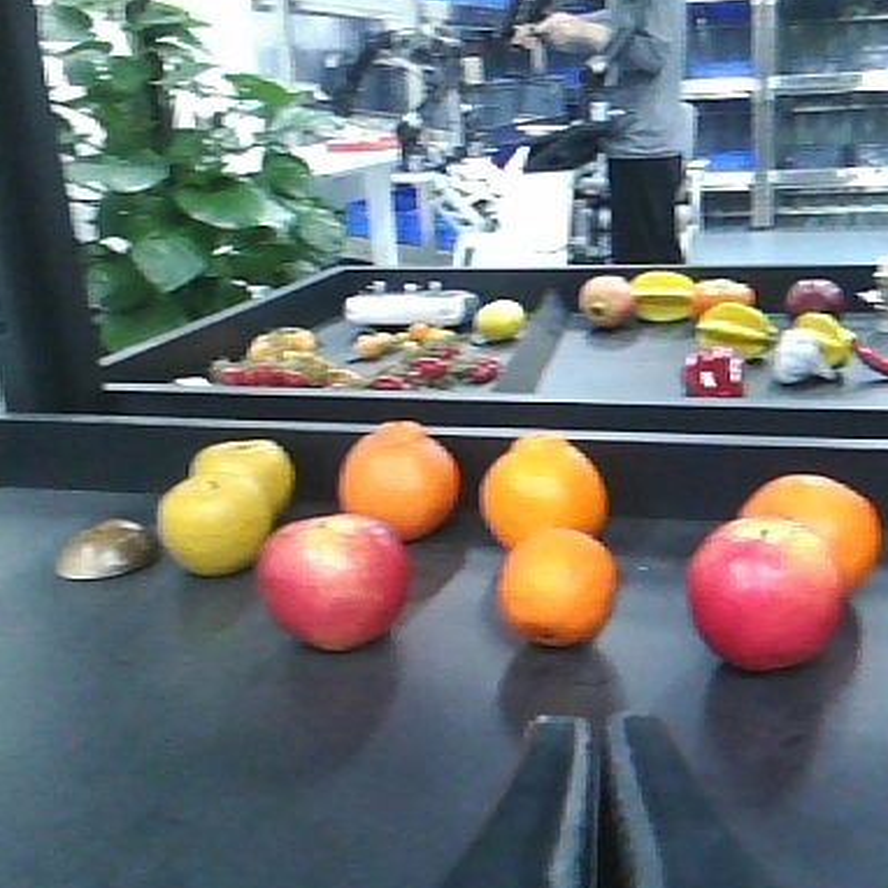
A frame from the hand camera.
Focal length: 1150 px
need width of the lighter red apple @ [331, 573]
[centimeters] Roughly 9.7 cm.
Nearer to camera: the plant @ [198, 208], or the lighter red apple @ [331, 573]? The lighter red apple.
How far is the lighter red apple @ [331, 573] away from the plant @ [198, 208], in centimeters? Roughly 190.1 cm.
